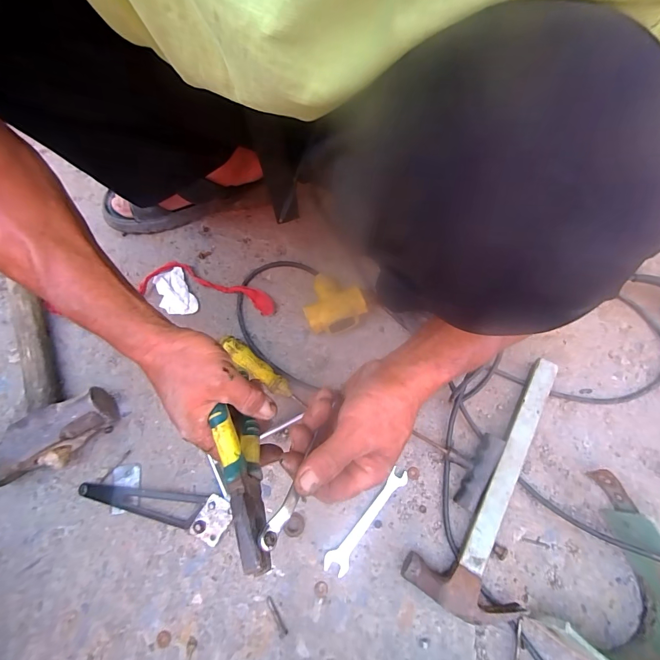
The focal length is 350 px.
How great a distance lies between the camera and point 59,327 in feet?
1.656

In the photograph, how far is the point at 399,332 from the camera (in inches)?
20.67

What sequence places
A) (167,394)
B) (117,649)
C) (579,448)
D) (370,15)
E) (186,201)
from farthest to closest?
(186,201) > (579,448) > (117,649) > (167,394) > (370,15)

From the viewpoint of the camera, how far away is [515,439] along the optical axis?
1.471 feet

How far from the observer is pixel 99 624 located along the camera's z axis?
0.387 metres

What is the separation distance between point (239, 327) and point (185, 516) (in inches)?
9.81

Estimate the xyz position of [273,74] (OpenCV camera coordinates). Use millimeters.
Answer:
(-32, -143, 196)

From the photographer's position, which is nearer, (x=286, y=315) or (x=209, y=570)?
(x=209, y=570)

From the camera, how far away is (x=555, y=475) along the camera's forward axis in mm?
457

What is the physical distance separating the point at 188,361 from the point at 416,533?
34.6cm

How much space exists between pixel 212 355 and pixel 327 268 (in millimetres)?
293

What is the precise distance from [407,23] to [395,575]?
19.47 inches

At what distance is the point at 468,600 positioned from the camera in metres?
0.378

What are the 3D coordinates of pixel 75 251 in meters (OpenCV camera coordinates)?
(-0.202, -0.062, 0.279)

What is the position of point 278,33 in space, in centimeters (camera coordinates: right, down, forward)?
(-2.5, -14.5, 17.2)

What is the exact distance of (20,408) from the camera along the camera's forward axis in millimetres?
471

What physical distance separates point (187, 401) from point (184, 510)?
234 mm

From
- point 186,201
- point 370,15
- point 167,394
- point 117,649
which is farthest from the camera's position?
point 186,201

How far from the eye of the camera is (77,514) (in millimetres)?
426

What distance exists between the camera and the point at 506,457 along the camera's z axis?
44.0 centimetres

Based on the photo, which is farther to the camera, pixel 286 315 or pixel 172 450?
pixel 286 315

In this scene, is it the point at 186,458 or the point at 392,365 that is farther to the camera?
the point at 186,458

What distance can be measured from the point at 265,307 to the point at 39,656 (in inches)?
18.35
